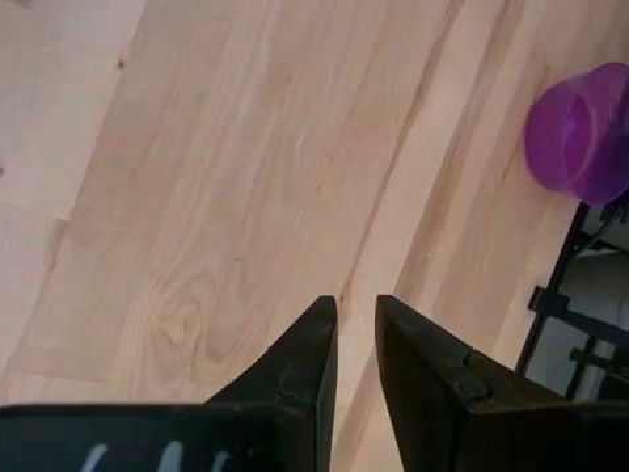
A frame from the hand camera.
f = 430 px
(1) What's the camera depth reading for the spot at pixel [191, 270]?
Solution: Estimated at 10.7 inches.
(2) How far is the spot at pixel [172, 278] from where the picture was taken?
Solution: Roughly 10.5 inches.
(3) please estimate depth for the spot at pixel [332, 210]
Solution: I'd estimate 12.1 inches.
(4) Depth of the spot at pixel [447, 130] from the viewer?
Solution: Roughly 13.3 inches from the viewpoint.
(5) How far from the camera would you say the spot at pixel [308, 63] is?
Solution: 11.0 inches, roughly.
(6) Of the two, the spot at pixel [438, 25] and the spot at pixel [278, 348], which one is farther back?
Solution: The spot at pixel [438, 25] lies farther out.
